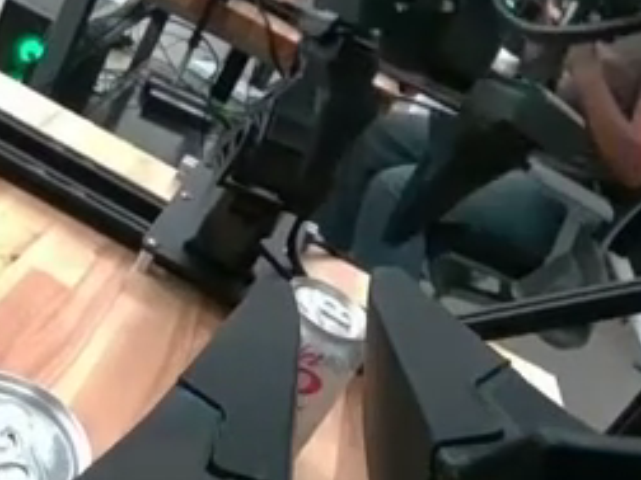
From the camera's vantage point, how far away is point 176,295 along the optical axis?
65.4 cm

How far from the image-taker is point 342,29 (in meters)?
0.486

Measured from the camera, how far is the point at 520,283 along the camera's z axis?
2071 millimetres

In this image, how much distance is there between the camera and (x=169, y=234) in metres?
0.679

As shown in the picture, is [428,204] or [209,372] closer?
[209,372]

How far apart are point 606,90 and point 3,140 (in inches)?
57.60

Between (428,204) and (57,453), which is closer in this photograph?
(57,453)

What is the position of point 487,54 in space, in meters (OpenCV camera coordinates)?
(0.083, -0.094, 0.423)

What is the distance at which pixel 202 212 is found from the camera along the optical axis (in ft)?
2.402

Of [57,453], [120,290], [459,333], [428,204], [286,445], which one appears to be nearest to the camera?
[286,445]

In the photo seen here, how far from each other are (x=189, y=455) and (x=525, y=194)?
6.562 ft

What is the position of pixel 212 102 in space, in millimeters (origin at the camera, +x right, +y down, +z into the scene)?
(-359, -453, 2667)

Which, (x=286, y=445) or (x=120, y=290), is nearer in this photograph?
(x=286, y=445)

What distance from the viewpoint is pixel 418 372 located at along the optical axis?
3.21 inches

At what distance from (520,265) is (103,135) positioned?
4.667ft

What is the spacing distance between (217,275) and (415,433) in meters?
0.594

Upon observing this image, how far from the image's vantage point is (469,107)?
398 millimetres

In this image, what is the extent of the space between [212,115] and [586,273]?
1.265m

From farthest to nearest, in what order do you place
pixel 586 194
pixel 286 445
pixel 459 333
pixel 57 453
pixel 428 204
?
pixel 586 194 > pixel 428 204 > pixel 57 453 > pixel 459 333 > pixel 286 445

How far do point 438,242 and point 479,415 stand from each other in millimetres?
1965

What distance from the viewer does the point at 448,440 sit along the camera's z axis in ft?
0.246

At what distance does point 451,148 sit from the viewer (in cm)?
41.2

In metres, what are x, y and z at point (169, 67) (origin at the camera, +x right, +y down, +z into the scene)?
(-0.515, -0.586, 2.721)
